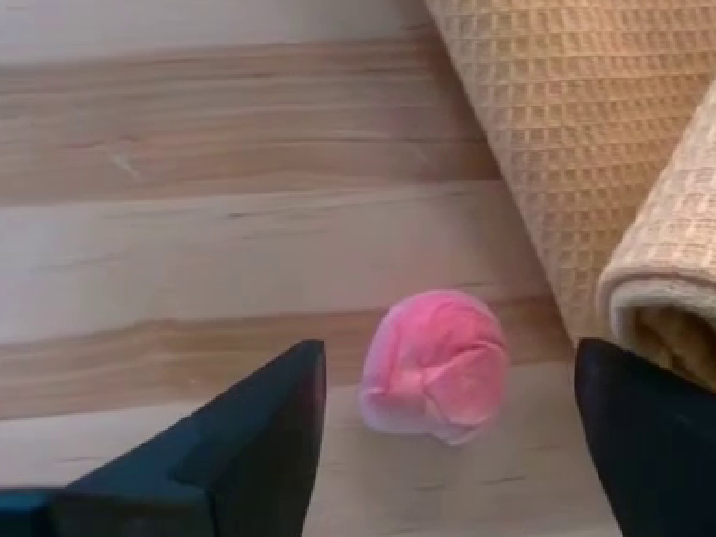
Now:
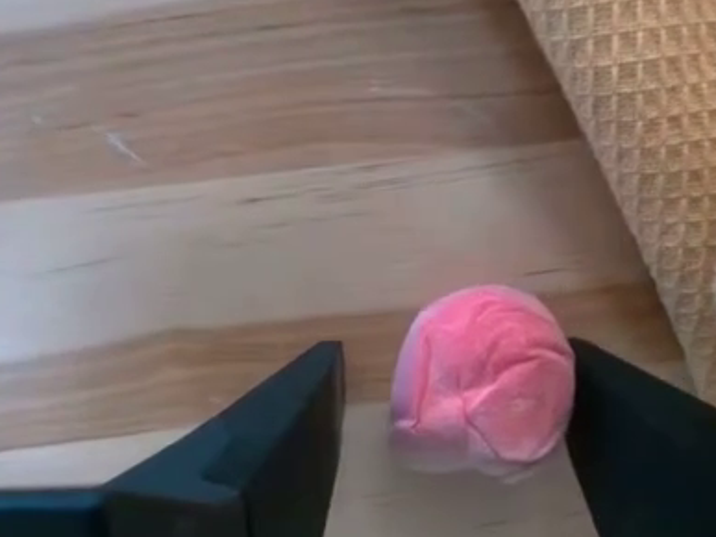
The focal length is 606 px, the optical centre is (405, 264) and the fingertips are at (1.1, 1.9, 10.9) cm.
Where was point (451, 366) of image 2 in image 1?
[415, 348]
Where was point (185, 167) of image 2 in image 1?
[178, 185]
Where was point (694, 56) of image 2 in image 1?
[587, 126]
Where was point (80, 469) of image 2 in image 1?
[67, 439]
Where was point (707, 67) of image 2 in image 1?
[596, 135]
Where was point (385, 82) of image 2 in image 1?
[350, 125]
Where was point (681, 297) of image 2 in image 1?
[573, 309]
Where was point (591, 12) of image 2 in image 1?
[511, 89]
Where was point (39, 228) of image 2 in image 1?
[47, 230]
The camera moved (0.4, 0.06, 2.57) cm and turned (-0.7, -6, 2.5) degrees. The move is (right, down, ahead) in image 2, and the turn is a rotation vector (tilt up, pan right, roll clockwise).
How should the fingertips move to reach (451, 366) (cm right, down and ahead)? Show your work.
In image 1: (415, 348)
Lens distortion: too large to triangulate
Depth ≈ 9.1 cm
Right of the camera = (x - centre x) × depth / focal length = (451 - 405) × 9.1 / 606 = 0.7 cm
Down from the camera = (y - centre y) × depth / focal length = (366 - 264) × 9.1 / 606 = 1.5 cm
Offset = (right, down, depth) - fingertips = (0.7, 1.5, 9.1) - (1.1, 1.9, 10.9) = (-0.4, -0.4, -1.8) cm
If I closed now, would that point be between the fingertips? yes
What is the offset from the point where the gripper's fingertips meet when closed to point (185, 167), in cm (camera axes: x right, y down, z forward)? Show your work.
In image 1: (178, 185)
Lens distortion: small
With the camera's turn undone = (178, 185) rotated by (0.7, 6, -2.5) degrees = (244, 188)
Parallax in x = 244 - 185 = 59 px
Pixels from centre = 244 - 405 = -161 px
Depth = (focal length × move right - pixels from centre × move ahead) / parallax = (606 × 0.4 - (-161) × 2.57) / 59 = (242.4 - (-413.77)) / 59 = 656.17 / 59 = 11.1 cm
Right of the camera = (x - centre x) × depth / focal length = (185 - 405) × 11.1 / 606 = -4.0 cm
Down from the camera = (y - centre y) × depth / focal length = (167 - 264) × 11.1 / 606 = -1.8 cm
Offset = (right, down, depth) - fingertips = (-4.0, -1.8, 11.1) - (1.1, 1.9, 10.9) = (-5.1, -3.7, 0.2) cm
If I closed now, would that point be between the fingertips? no
